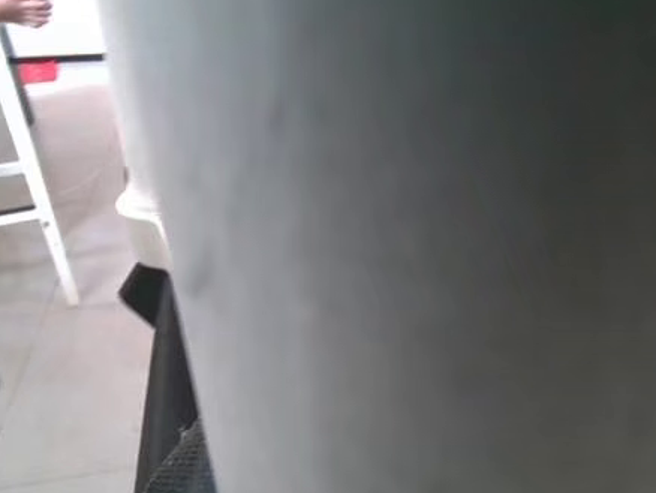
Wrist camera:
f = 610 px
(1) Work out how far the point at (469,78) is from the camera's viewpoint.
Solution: 1.6 inches.
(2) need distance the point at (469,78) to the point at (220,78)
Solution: 0.8 inches.
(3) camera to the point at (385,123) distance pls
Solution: 1.7 inches.
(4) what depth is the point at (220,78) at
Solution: 1.9 inches.
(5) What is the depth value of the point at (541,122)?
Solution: 1.6 inches.
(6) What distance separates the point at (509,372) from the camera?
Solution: 1.9 inches.
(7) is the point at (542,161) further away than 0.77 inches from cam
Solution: Yes.
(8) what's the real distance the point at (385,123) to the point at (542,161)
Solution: 0.4 inches.
